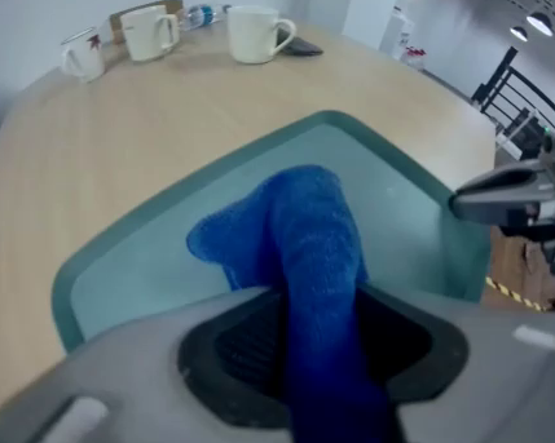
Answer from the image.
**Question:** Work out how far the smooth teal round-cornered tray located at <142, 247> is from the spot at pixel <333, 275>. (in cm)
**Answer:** About 13.9 centimetres.

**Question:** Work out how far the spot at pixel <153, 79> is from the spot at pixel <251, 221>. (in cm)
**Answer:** About 34.0 centimetres.

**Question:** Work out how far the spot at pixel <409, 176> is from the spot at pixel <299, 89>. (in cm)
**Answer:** About 20.2 centimetres.

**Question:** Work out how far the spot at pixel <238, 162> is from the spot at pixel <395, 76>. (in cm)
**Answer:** About 41.6 centimetres.

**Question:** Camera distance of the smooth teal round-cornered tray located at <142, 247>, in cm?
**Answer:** About 14.1 centimetres.

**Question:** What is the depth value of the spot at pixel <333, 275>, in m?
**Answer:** About 0.088 metres.

